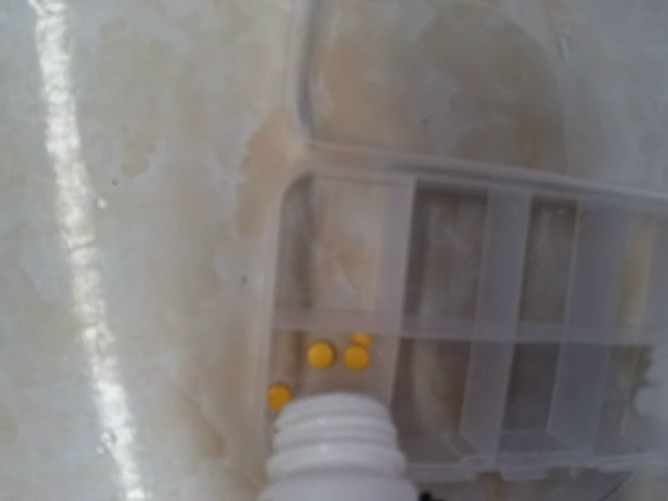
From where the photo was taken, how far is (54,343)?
112 mm

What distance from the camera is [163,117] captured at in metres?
0.11

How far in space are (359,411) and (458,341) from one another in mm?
43

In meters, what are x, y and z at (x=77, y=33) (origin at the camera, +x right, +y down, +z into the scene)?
(-0.056, -0.048, 0.108)

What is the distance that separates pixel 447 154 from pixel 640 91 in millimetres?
60

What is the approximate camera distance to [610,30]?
0.407ft

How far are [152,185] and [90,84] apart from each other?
0.03 meters

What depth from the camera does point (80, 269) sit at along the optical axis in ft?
0.37

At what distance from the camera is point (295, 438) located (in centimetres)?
8.8

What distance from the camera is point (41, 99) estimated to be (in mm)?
108

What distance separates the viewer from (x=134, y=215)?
0.370 ft

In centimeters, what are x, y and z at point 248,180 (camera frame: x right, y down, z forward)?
(-1.7, -1.5, 11.5)

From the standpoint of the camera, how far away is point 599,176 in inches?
4.98

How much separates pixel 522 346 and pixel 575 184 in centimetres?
4.3
